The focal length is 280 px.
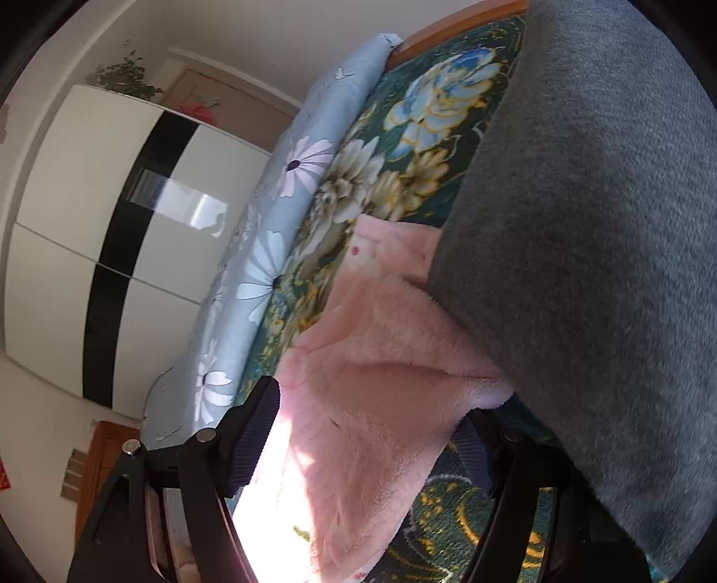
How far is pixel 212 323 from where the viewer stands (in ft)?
2.099

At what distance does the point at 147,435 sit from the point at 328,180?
1.406 metres

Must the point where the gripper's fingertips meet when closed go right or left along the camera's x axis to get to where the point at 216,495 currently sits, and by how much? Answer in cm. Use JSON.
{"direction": "left", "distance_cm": 3.6}

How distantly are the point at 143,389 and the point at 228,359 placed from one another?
5.393ft

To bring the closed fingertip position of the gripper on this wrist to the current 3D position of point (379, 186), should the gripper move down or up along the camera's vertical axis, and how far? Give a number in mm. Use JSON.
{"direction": "up", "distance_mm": 171}

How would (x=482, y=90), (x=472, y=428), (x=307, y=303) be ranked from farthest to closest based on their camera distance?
(x=307, y=303)
(x=482, y=90)
(x=472, y=428)

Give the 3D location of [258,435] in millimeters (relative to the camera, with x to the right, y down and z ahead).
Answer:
(-35, 45, 86)

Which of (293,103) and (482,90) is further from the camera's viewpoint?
(293,103)

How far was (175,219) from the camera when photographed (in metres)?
1.295

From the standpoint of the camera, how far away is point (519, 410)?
105mm

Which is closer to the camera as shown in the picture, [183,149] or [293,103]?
[183,149]

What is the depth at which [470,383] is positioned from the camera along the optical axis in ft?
0.311

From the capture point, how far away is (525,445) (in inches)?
2.56

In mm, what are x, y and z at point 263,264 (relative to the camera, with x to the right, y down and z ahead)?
(-151, -72, 424)

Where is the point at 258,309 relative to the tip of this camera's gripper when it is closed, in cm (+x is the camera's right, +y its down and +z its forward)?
(-16.4, -3.6, 30.9)

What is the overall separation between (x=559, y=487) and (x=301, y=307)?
1.043 ft

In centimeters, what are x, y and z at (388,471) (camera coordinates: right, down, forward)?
(1.5, 7.5, 11.2)

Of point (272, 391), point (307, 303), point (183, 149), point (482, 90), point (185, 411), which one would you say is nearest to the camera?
point (272, 391)

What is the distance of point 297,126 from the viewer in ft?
1.784

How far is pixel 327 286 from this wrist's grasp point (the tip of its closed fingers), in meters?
0.185

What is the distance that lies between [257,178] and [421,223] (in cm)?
159.6

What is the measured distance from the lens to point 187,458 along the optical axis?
62 millimetres

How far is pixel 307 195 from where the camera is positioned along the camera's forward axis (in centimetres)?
42.3

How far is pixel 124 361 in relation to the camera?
1.312 metres

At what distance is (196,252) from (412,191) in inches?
62.03

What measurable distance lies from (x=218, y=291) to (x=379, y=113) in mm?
582
